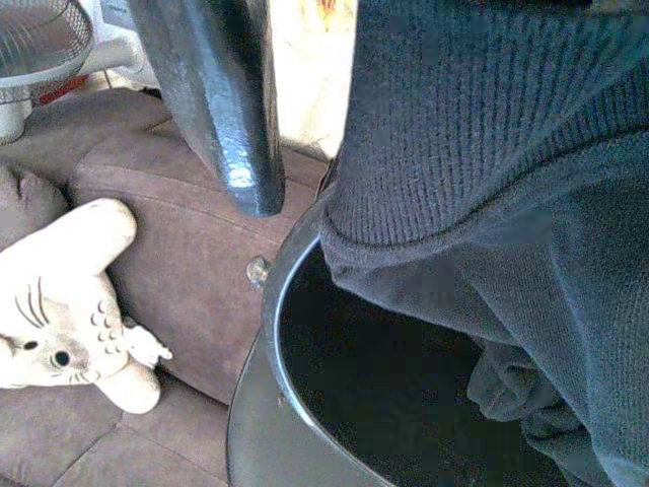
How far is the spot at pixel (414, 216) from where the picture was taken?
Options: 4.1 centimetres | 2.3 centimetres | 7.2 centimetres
7.2 centimetres
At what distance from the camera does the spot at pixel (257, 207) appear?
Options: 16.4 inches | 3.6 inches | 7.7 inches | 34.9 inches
3.6 inches
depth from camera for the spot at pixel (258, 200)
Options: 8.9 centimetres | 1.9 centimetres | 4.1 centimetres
8.9 centimetres
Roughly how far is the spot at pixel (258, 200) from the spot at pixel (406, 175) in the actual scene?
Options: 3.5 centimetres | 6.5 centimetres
3.5 centimetres
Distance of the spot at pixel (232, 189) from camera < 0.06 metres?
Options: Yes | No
No
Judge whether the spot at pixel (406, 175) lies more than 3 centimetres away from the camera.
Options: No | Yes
Yes
